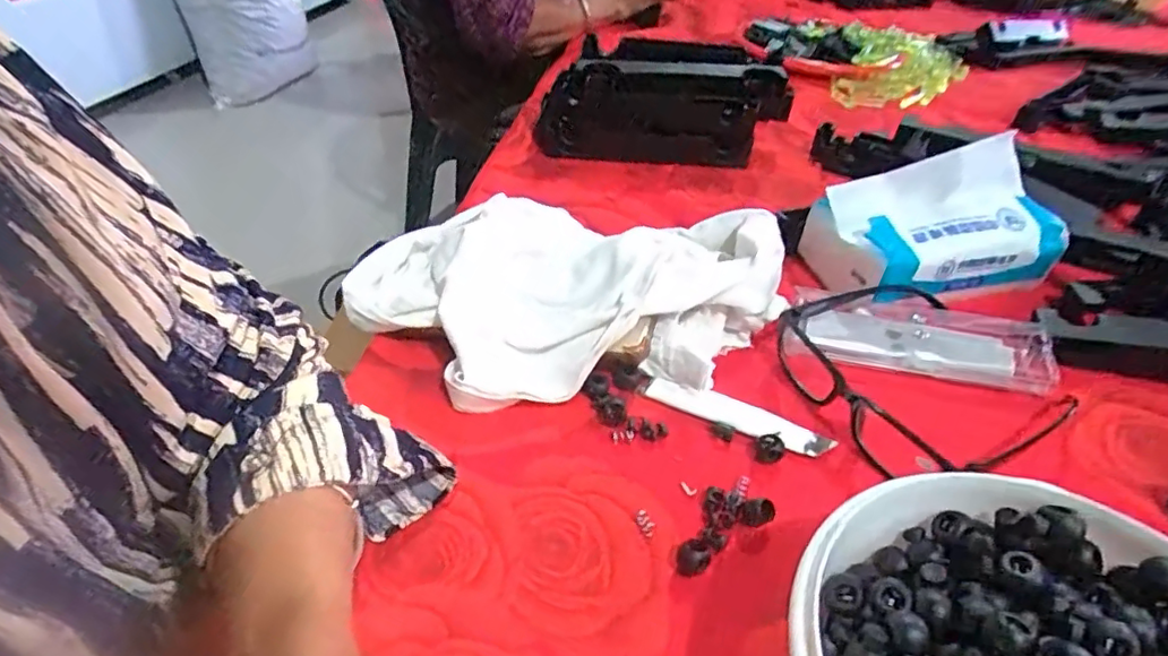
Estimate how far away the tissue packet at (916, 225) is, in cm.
46.5
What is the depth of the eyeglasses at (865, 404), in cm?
38.6
